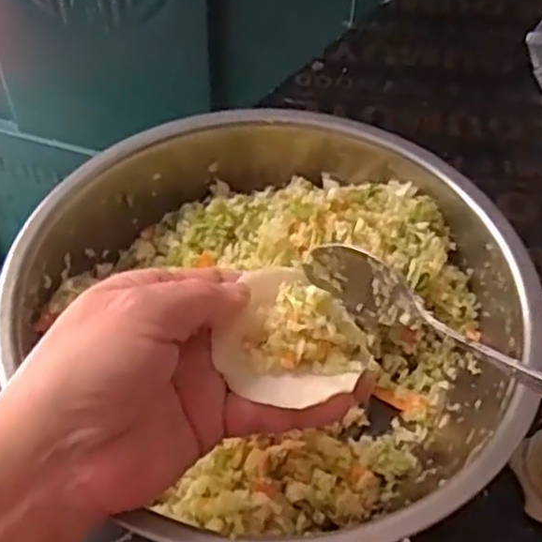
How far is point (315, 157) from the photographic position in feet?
1.493

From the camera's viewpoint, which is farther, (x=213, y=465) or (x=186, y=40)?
(x=186, y=40)

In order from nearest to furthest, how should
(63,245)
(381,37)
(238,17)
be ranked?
1. (63,245)
2. (381,37)
3. (238,17)

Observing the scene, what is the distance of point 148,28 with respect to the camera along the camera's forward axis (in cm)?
83.3

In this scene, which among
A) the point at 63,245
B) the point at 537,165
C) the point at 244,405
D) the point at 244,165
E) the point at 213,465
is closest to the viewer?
the point at 244,405

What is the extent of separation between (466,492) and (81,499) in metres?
0.147

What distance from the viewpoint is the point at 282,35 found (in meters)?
0.764

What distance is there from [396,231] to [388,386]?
8.5 cm

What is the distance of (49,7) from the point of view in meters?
0.843

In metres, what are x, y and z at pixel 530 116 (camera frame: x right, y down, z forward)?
(0.195, -0.116, 0.552)

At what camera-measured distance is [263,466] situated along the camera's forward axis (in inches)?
13.50

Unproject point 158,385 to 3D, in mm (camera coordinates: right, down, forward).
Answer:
(-41, 42, 265)

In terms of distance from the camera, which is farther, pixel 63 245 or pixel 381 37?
pixel 381 37

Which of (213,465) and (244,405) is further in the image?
(213,465)

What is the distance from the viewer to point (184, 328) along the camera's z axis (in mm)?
272

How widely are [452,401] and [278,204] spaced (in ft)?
0.468

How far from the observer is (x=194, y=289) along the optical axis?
279mm

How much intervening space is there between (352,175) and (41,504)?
0.904ft

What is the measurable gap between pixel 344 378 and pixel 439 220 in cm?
14.0

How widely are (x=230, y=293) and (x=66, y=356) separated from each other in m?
0.074

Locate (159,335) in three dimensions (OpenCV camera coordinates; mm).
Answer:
(-40, 23, 259)

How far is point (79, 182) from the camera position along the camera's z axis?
382 millimetres

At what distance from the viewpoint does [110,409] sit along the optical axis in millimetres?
247
